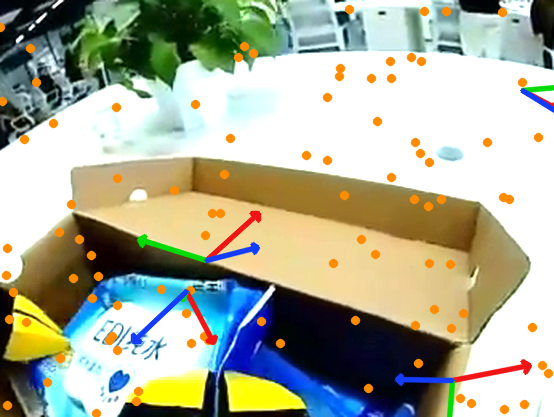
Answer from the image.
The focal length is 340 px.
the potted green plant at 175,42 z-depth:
47.9 cm
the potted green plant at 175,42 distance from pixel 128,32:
8.4 cm
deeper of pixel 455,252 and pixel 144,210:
Pixel 144,210
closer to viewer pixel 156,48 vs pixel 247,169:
Pixel 247,169
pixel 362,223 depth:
28.3 cm
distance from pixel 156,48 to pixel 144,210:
30.2 cm
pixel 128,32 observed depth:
46.6 cm
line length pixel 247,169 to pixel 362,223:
12.6 cm
